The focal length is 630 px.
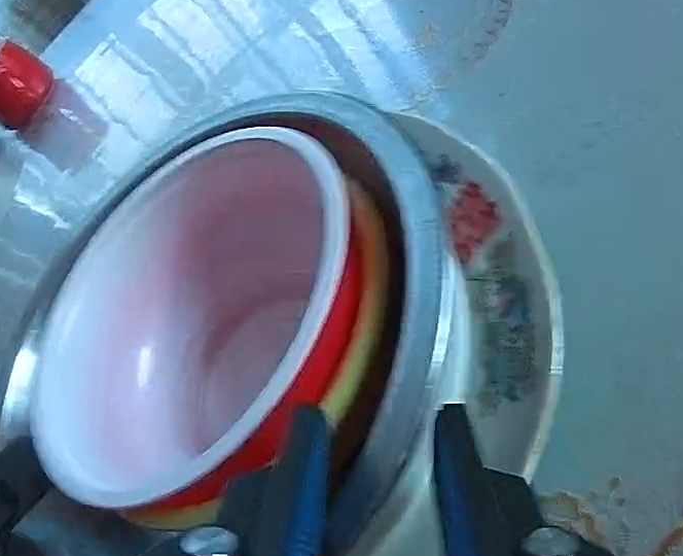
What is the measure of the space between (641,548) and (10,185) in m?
0.623

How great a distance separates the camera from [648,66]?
208 mm

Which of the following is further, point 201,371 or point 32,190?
point 32,190

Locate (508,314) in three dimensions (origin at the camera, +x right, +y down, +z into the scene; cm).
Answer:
(4.0, 0.9, 14.8)

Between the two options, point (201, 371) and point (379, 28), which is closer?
point (201, 371)

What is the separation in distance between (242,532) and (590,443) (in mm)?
111

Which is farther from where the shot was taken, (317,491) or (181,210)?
(181,210)

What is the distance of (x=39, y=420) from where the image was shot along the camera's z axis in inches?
6.61

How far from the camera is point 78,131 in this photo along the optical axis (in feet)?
1.722

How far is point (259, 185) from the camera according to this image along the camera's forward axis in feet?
0.615

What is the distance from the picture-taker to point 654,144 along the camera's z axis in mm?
191

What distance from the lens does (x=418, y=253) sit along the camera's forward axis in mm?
137

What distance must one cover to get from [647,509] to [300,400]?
0.094 metres

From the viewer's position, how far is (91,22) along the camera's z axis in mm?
737

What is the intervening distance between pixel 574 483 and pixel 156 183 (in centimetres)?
15.7

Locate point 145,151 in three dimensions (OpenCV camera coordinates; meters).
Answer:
(-0.135, -0.085, 0.412)

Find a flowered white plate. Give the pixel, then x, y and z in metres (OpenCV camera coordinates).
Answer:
(505,294), at (0.040, 0.004, 0.151)

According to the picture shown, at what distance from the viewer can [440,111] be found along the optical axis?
0.261 meters
